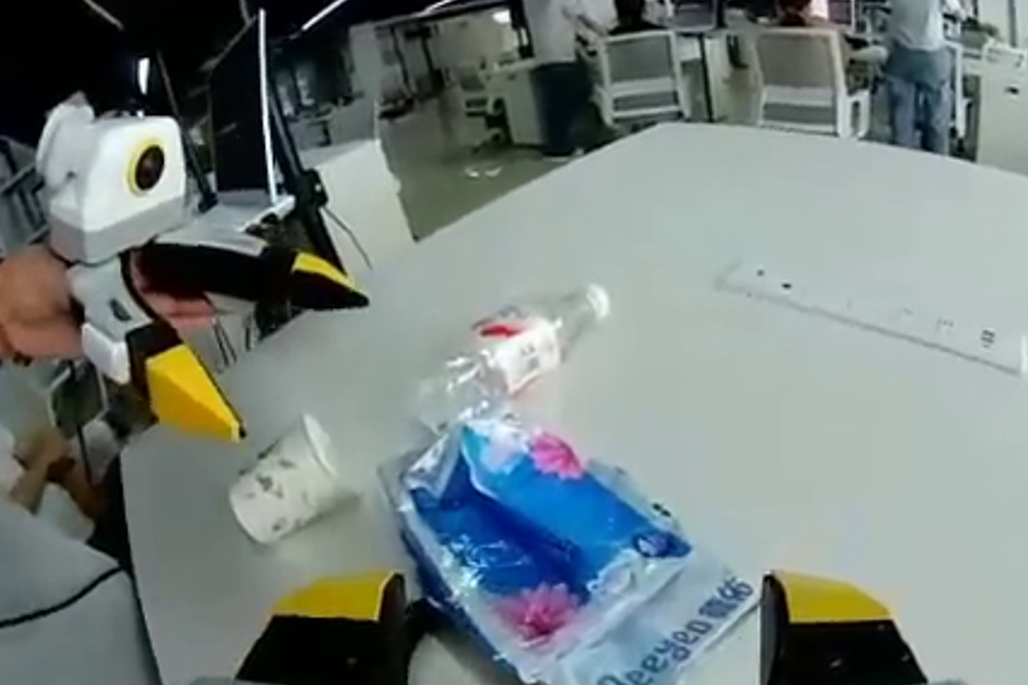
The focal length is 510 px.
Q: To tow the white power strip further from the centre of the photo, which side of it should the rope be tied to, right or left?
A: right
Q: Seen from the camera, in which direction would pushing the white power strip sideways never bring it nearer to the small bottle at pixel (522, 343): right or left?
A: right
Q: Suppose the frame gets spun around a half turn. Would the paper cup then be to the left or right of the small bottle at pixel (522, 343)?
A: right
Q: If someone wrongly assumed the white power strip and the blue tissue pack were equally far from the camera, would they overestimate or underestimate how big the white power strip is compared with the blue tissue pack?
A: underestimate
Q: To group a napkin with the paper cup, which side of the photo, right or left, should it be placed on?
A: left
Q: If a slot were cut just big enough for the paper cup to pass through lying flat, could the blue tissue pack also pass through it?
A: no
